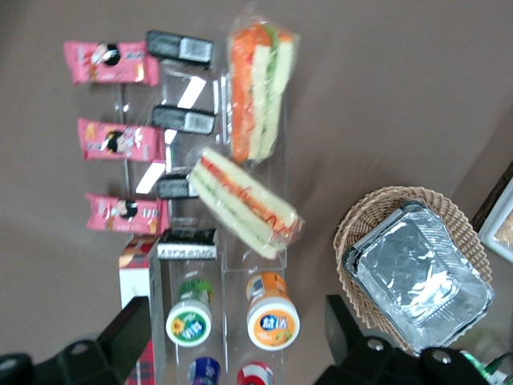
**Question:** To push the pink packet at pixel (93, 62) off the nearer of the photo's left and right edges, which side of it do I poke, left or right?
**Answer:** right

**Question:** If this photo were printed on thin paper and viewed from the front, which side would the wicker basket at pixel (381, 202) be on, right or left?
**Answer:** right

